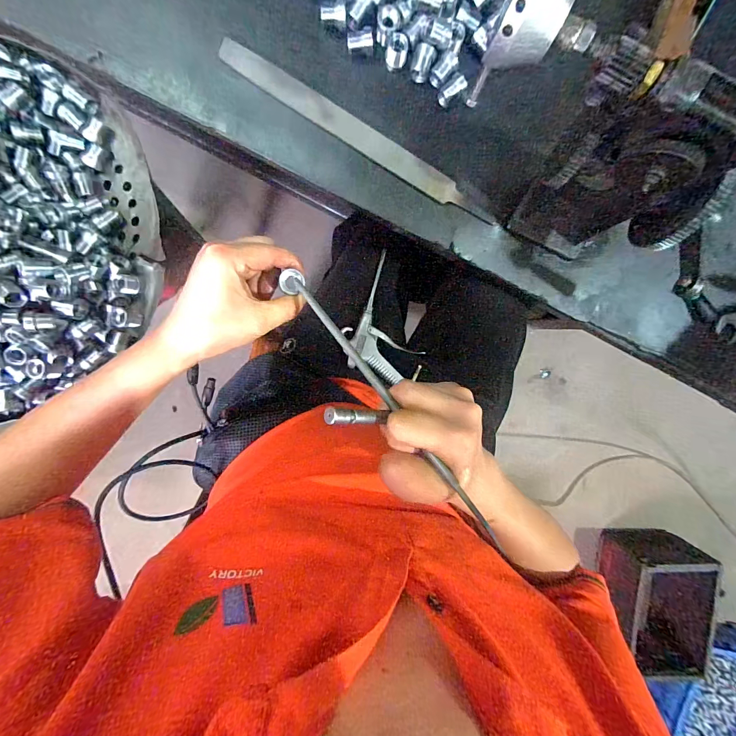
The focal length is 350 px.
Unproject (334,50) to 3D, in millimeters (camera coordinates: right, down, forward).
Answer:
(-32, -300, 330)

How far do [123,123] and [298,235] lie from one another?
1.841ft

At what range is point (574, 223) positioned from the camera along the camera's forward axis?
359mm

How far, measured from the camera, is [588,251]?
373 millimetres

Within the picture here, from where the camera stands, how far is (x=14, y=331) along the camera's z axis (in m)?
0.340

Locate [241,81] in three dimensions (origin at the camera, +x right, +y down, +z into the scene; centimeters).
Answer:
(-12.0, -27.1, 33.1)

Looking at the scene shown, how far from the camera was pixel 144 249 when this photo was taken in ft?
1.230

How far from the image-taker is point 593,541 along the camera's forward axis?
1096mm

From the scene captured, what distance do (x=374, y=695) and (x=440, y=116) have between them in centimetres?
45.0

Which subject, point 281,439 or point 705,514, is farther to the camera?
point 705,514

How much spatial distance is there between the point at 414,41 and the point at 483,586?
1.525ft

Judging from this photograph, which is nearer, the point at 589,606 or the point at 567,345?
the point at 589,606

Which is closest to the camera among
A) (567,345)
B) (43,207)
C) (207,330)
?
(207,330)

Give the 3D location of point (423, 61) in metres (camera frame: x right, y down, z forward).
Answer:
(0.052, -0.289, 0.330)

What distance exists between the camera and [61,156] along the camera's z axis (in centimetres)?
36.6

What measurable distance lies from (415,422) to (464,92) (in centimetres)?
32.4

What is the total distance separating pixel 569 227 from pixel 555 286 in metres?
0.060

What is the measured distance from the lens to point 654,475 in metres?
1.075

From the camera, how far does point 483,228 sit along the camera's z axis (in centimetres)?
36.7

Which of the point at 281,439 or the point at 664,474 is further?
the point at 664,474

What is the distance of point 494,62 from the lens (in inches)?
8.23

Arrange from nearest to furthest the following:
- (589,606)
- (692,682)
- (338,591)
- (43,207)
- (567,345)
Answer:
(338,591) → (589,606) → (43,207) → (567,345) → (692,682)

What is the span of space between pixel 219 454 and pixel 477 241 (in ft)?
1.236
